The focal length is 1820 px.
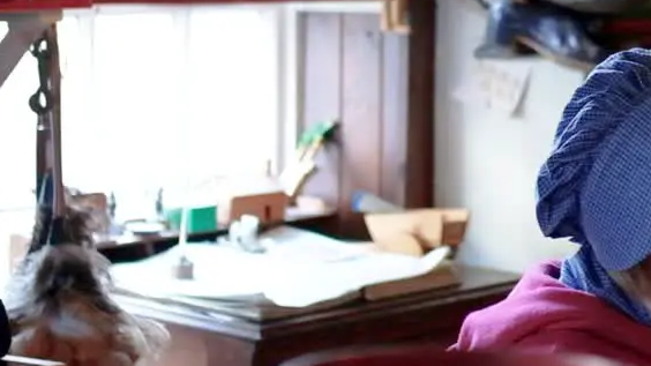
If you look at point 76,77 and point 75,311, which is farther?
point 76,77

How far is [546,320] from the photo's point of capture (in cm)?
190

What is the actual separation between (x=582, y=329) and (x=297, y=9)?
5.61 feet

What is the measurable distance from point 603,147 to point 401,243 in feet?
4.91

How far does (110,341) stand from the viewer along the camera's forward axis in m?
2.37

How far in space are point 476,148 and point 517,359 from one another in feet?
8.00

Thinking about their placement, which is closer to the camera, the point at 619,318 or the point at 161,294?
the point at 619,318

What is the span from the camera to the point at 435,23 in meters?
3.52

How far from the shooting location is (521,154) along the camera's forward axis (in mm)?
3444

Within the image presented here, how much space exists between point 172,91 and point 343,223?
43 centimetres

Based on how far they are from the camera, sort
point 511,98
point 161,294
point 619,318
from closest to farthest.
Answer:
point 619,318, point 161,294, point 511,98

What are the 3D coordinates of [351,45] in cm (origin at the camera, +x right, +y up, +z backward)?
(5, 27, -352)

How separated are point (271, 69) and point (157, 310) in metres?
0.77

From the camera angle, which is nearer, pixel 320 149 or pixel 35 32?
pixel 35 32

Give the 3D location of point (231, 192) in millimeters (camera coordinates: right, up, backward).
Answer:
(-169, -16, -3292)

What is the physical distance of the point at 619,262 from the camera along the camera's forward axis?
1.89 metres

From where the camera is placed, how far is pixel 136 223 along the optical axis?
3.21 m

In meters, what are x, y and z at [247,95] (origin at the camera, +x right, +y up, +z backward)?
(-0.15, 0.17, -3.50)

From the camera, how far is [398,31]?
344cm

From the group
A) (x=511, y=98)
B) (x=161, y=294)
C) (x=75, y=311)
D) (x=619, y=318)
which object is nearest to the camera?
(x=619, y=318)

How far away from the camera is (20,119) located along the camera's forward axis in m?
2.99

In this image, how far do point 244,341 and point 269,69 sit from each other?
2.84ft

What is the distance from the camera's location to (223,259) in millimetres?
3147
